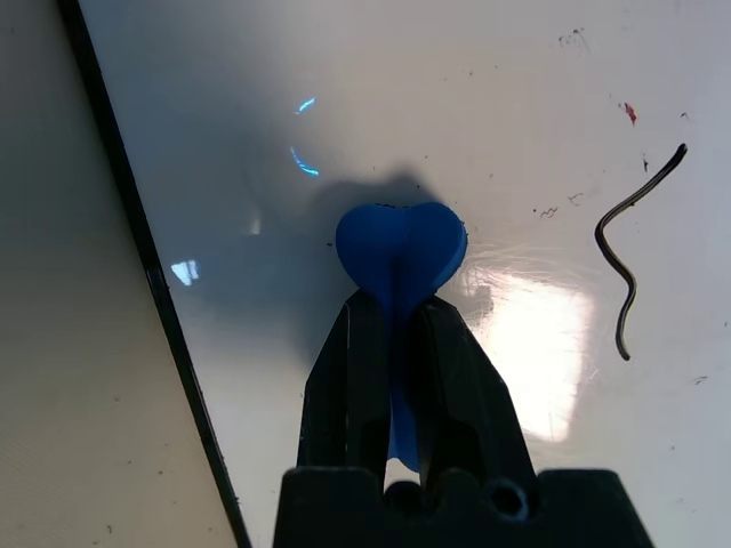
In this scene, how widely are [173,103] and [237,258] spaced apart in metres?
0.044

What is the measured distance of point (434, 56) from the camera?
0.113 meters

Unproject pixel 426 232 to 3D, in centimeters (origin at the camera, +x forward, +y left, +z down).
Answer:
(11.3, -1.7, -1.0)

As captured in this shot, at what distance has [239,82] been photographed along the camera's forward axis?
0.370 feet

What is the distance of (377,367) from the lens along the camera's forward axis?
8.9 cm

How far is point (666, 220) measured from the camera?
5.01 inches

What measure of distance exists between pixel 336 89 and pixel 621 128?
77mm

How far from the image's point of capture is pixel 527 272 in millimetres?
133

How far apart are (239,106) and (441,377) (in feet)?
0.274

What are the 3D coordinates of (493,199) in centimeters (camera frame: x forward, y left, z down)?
(12.6, -3.8, -2.1)

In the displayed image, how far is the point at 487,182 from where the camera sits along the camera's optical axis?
0.125 metres

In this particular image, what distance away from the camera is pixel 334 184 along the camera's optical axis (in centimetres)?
12.5

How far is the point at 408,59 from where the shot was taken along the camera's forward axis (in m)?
0.113

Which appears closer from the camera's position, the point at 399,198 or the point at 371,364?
the point at 371,364

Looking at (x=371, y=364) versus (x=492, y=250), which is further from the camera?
(x=492, y=250)

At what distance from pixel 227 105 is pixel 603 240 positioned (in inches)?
4.37

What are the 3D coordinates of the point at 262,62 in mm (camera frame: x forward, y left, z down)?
(111, 24, -53)

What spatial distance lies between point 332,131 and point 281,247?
0.036 metres

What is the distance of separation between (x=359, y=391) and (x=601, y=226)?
9.0cm

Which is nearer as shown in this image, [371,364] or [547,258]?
[371,364]

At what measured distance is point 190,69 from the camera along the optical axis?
0.364 feet
